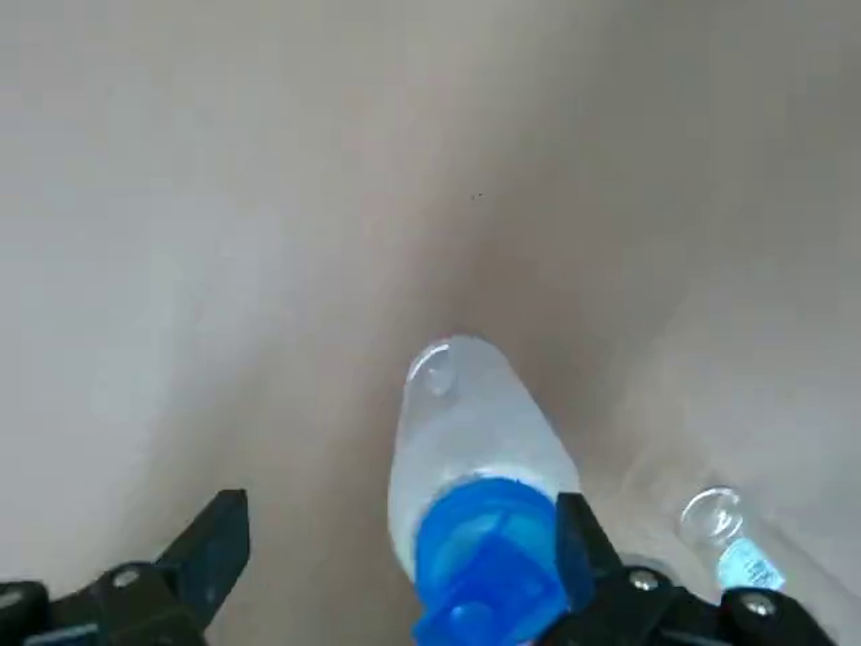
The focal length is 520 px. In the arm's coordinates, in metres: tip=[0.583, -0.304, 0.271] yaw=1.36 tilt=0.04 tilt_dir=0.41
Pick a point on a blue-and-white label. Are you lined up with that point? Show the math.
Blue-and-white label: pixel (737, 561)
Going straight down, the gripper lands at: (421, 342)
Error right in the image ≈ 0.225 m
Error up in the image ≈ -0.148 m
Image right, in the arm's axes = (cos(yaw), sin(yaw)) = (cos(1.36), sin(1.36)) = (0.209, 0.978)
Image up, in the arm's axes = (-sin(yaw), cos(yaw)) = (-0.978, 0.209)
Move = error right × image right + error up × image up = 0.225 × (0.209, 0.978) + (-0.148) × (-0.978, 0.209) = (0.192, 0.189) m
Goal = tip + move = (0.583, -0.304) + (0.192, 0.189) = (0.775, -0.115) m
Length of the move = √(0.192² + 0.189²) = 0.269 m
Lined up (within 0.02 m)? 0.269 ≥ 0.02, so no
